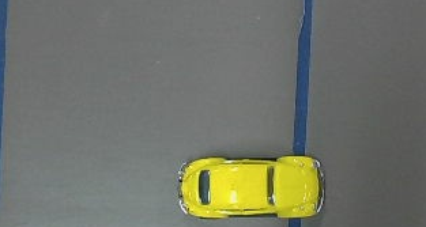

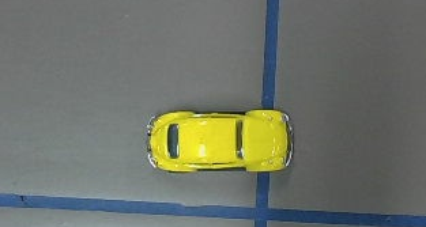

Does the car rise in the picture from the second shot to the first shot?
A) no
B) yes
A)
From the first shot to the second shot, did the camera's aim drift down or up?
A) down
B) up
A)
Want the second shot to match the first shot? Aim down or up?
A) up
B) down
A)
